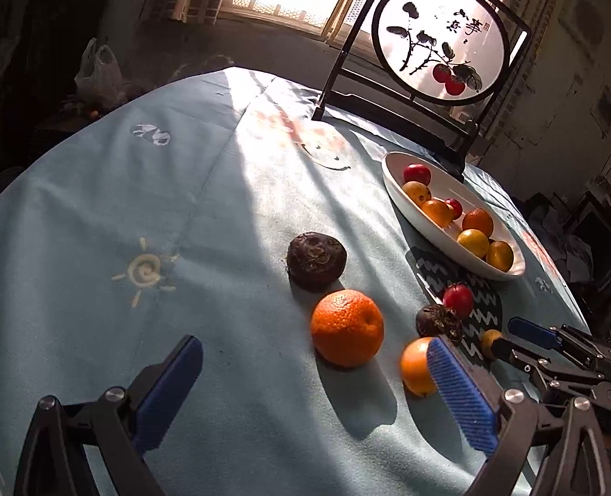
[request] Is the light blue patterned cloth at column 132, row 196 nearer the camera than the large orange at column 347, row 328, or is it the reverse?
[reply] the large orange
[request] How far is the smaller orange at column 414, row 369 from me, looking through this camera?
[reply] 147 millimeters
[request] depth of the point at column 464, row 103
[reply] 472 millimeters
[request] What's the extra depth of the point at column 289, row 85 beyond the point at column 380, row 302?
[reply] 419 millimeters
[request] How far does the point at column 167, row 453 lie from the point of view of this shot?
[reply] 88 millimeters
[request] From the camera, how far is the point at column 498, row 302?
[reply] 271 millimeters
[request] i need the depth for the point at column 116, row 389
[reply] 64 millimeters
